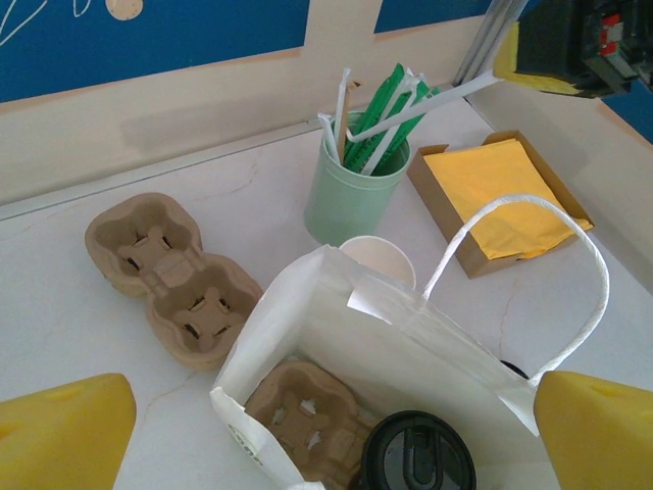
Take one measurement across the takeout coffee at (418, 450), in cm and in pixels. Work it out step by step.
Actual span ≈ 8.3 cm
Endpoints: (363, 450), (467, 450)
Span in the image = 467 - 363 = 104 px
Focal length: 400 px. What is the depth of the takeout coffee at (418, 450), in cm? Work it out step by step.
Depth = focal length · actual span / span in the image = 400 · 8.3 / 104 = 31.9 cm
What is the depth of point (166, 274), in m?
0.42
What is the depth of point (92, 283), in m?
0.48
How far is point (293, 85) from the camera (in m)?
0.63
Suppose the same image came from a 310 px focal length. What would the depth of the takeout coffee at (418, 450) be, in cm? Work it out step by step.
Depth = focal length · actual span / span in the image = 310 · 8.3 / 104 = 24.7 cm
